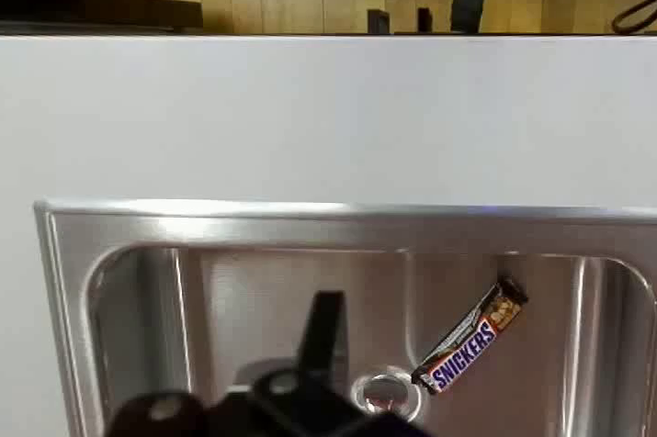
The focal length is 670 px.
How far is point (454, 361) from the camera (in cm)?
59.2
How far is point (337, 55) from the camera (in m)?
0.441
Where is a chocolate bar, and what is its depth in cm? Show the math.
Pixel: (486, 320)
Edges: (424, 387), (518, 286)
Size in pixels = √((518 − 424)² + (387 − 286)²) = 138 px
Physical size ≈ 12.4 cm
Depth = focal length × physical size ÷ size in pixels = 670 × 12.4 ÷ 138 = 60.2 cm
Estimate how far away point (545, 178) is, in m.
0.455
